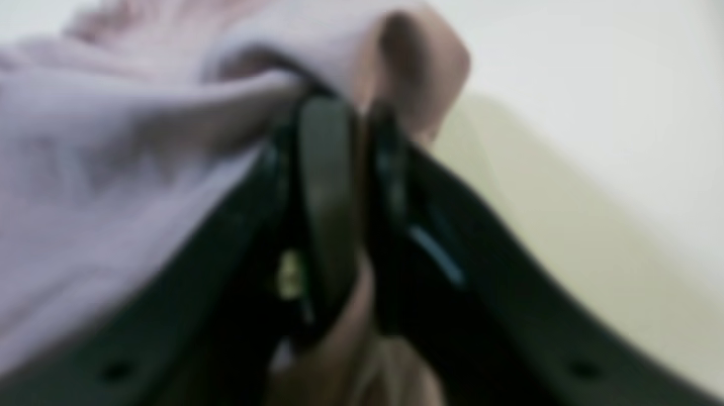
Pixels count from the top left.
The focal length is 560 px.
In three-dimensional space, how far apart are pixel (605, 188) and pixel (670, 93) (cm)? Return JSON.
=> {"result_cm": 4.6}
What is the depth value of pixel (706, 324) (cm)? Return JSON.
=> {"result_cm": 17.4}
So how far is pixel (632, 6) from pixel (556, 312) (cm)? Return JSON.
=> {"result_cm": 19.6}
closer one? pixel (610, 310) / pixel (519, 52)
Return JSON.
=> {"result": "pixel (610, 310)"}
how far between pixel (610, 310) and pixel (706, 324)
Report lengths in cm. Return JSON.
=> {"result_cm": 2.8}
How far away does pixel (605, 188) sit from the point where this was shot (cm)? Return JSON.
=> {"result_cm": 19.5}
If I'm looking through this camera, how far away is pixel (670, 93) (cm)? Return JSON.
=> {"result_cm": 20.3}
